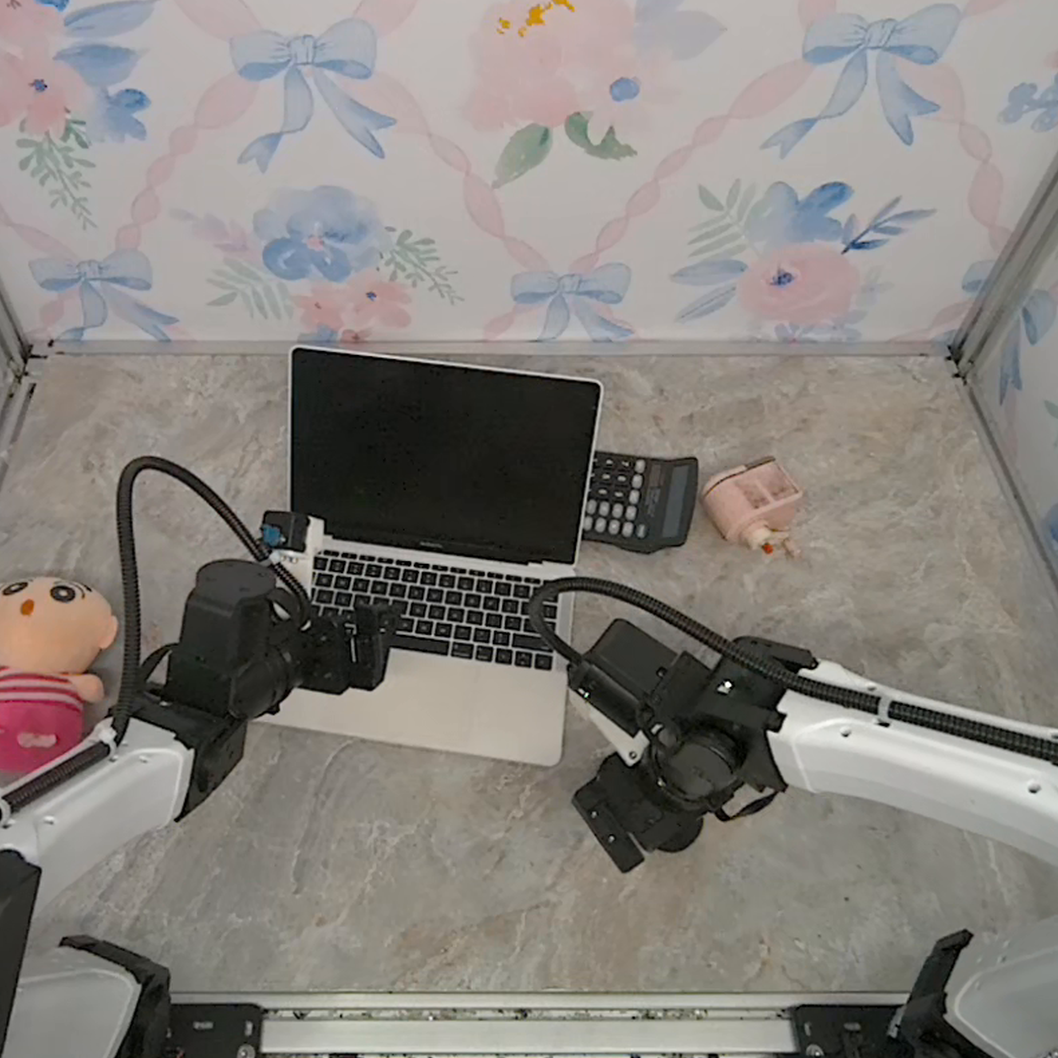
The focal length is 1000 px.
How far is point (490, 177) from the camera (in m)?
1.083
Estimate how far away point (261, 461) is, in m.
1.117
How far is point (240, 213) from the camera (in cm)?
111.7
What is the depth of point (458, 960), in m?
0.803
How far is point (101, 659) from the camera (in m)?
0.929
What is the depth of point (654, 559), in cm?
104.0
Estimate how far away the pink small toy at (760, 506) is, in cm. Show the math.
Edge pixels: (725, 470), (796, 541)
Physical size ≈ 11.0 cm
Size in pixels = √((796 - 725)² + (541 - 470)²) = 100 px
Distance = focal length × physical size / size in pixels = 1000 × 11.0 / 100 = 110.0 cm
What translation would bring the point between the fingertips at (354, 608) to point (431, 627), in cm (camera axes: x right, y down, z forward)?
6.9, 3.1, 8.2
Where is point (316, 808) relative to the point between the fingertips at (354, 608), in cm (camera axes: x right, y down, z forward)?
-3.2, 17.3, -1.6
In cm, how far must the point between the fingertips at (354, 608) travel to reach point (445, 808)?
19.2
